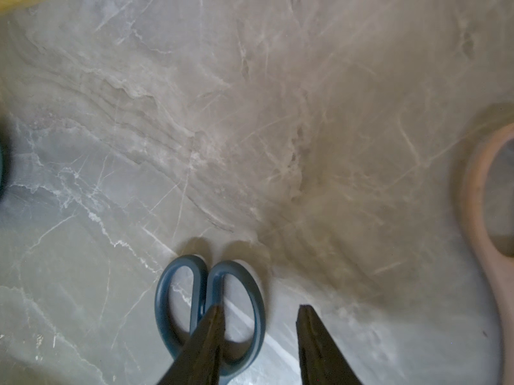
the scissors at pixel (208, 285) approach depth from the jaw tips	28 mm.
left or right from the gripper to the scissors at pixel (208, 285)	Left.
